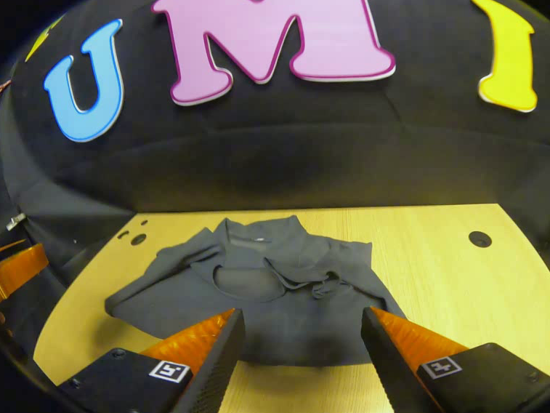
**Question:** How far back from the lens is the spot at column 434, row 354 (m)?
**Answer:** 0.066 metres

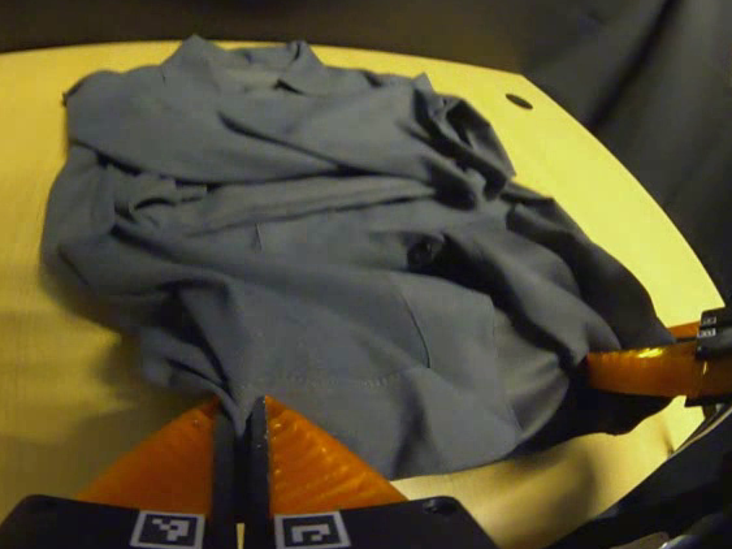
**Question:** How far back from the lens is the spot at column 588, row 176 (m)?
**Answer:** 0.509 metres

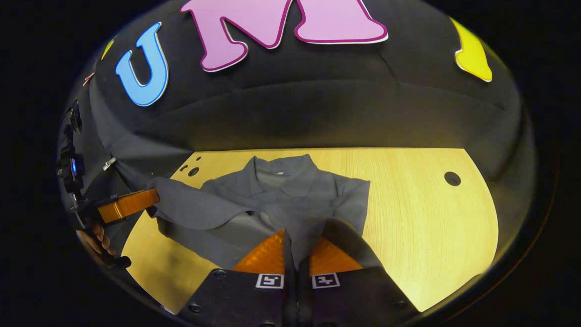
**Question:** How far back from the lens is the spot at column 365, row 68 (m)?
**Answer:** 0.220 metres

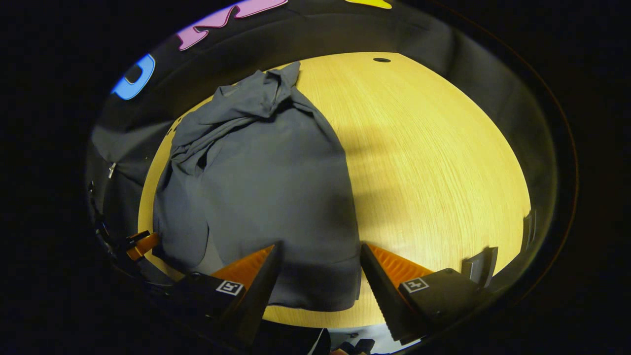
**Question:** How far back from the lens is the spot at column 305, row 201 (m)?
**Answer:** 0.173 metres

